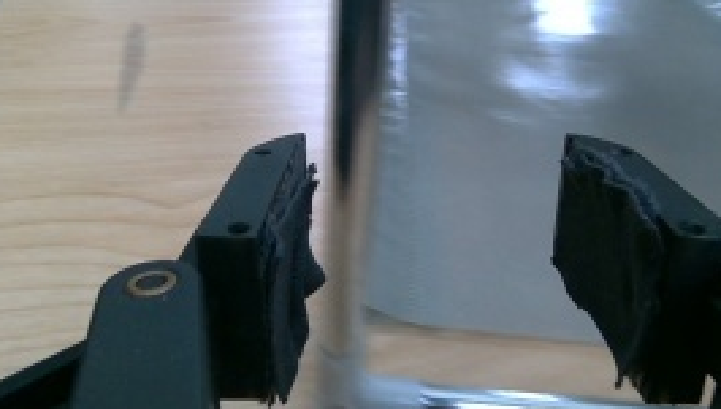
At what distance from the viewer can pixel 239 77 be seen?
0.933 ft

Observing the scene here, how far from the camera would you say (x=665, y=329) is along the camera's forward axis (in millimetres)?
78

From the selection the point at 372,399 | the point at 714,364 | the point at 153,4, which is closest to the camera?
the point at 714,364

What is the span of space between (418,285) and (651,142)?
6.03 inches

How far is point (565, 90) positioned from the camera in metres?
0.303

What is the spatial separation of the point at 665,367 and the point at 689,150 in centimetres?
22.5

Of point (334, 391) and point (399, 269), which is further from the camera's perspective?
point (399, 269)

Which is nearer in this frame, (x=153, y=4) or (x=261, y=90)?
(x=261, y=90)

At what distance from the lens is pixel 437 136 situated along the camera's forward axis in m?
0.259

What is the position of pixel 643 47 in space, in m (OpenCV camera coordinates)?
(0.176, -0.097, 0.354)

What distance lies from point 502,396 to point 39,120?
0.684 ft

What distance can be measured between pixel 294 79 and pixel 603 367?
18.9 cm

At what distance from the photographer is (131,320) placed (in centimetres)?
6.6

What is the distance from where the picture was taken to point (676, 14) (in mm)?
403

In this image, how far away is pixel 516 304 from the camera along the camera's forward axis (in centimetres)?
19.0

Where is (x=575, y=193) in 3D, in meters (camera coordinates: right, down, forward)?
(0.036, -0.002, 0.098)

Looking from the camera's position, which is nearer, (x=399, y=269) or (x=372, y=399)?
(x=372, y=399)

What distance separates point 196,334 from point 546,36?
0.340 meters

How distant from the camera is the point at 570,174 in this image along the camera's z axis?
0.099 meters

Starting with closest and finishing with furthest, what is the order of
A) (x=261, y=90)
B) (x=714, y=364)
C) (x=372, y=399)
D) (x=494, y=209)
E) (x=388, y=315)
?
(x=714, y=364)
(x=372, y=399)
(x=388, y=315)
(x=494, y=209)
(x=261, y=90)

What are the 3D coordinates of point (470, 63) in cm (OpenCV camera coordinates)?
(6.0, -7.7, 31.8)

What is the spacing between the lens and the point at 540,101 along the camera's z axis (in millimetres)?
293

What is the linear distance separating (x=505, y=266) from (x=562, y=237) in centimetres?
10.0
